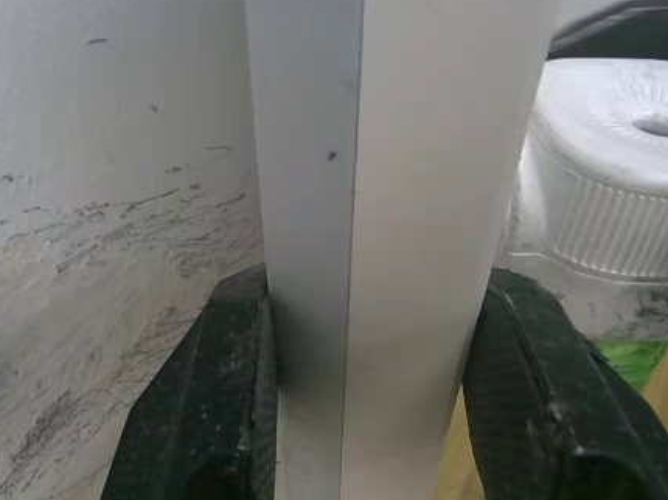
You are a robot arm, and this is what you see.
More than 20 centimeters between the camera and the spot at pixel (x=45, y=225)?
nope
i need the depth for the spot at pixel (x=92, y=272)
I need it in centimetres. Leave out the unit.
11.1
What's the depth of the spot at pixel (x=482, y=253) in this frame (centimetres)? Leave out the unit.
7.3
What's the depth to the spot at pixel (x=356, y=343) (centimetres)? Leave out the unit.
8.1
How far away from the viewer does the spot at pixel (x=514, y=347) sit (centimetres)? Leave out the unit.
7.1
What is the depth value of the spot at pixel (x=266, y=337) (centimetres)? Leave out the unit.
7.7
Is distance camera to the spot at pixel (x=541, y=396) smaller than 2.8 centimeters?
nope
